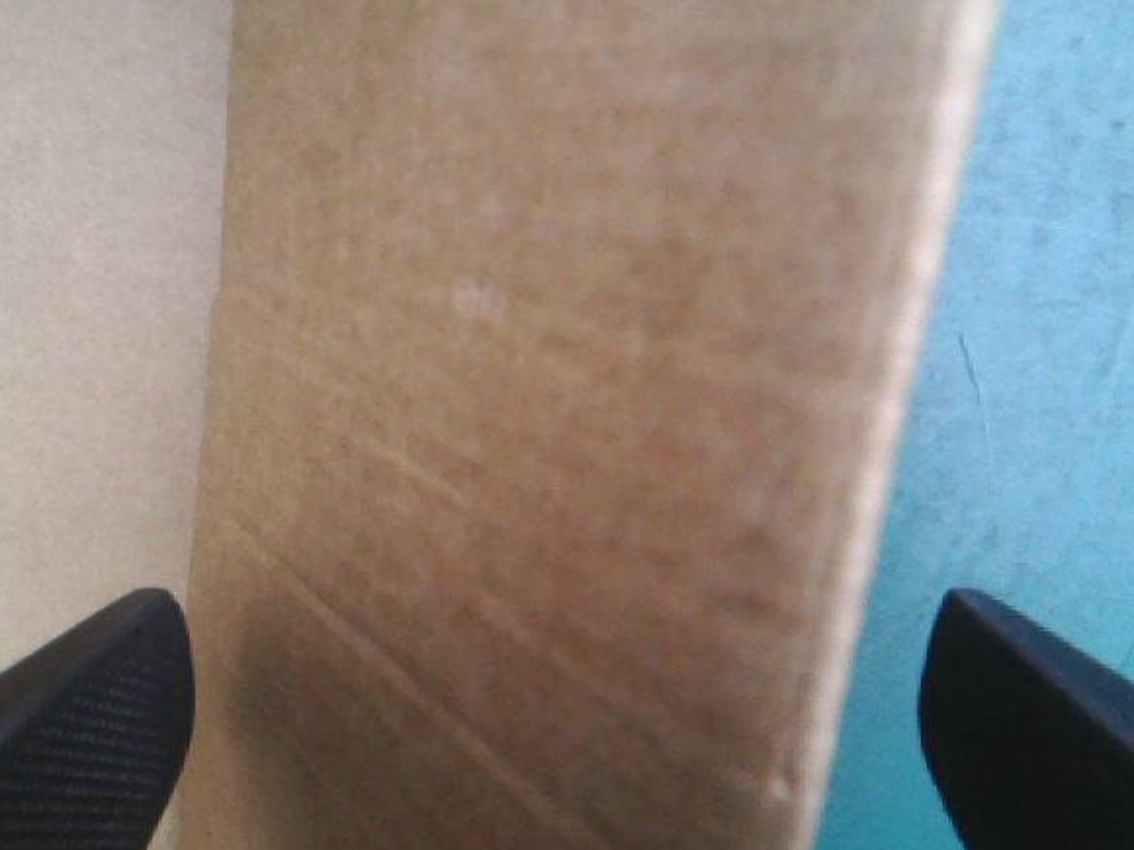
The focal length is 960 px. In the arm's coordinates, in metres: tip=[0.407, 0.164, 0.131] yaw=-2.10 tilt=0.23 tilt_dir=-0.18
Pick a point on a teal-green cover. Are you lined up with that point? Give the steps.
Teal-green cover: pixel (1074, 333)
Spot straight below the gripper: (572, 550)
Error right in the image ≈ 0.080 m
Error up in the image ≈ 0.039 m
Image right, in the arm's axes = (cos(yaw), sin(yaw)) = (cos(-2.10), sin(-2.10)) = (-0.505, -0.863)
Image up, in the arm's axes = (-sin(yaw), cos(yaw)) = (0.863, -0.505)
Move = error right × image right + error up × image up = 0.080 × (-0.505, -0.863) + 0.039 × (0.863, -0.505) = (-0.007, -0.089) m
New position = tip + move = (0.407, 0.164) + (-0.007, -0.089) = (0.400, 0.075) m
Distance to move = √((-0.007)² + (-0.089)²) = 0.089 m
Lined up (within 0.02 m)? 0.089 ≥ 0.02, so no
